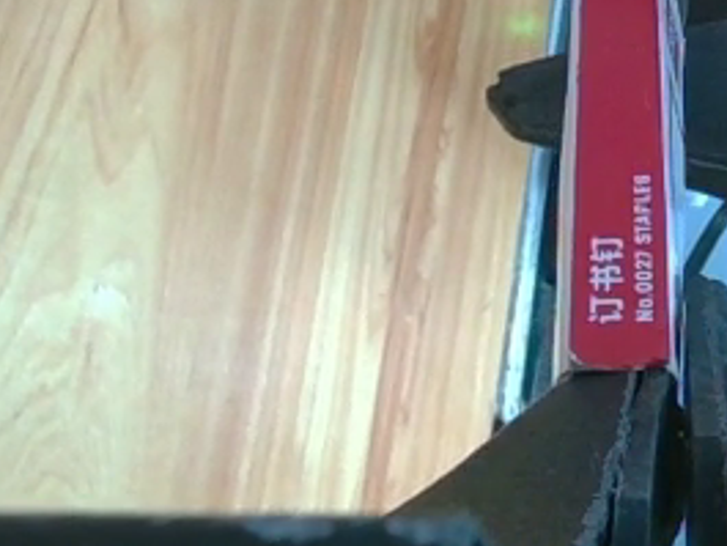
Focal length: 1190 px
[request] Camera-to-point <259, 503> range? (Unit: centimeters) Tell me briefly.
[reply] About 28.8 cm from the camera.
[request] Is point <237, 91> nearer the camera than point <689, 165>, or is it the reverse? Answer in a sentence.
[reply] Point <689, 165> is nearer the lens.
[request] Work out whether point <294, 179> or point <692, 171> is the more distant one. Answer in a sentence.
[reply] Point <294, 179> is more distant.
[request] How much is the distance from point <689, 165> to point <237, 91>? (Unit: centimeters) Tell me briefly.
[reply] Somewhere around 12.1 cm.
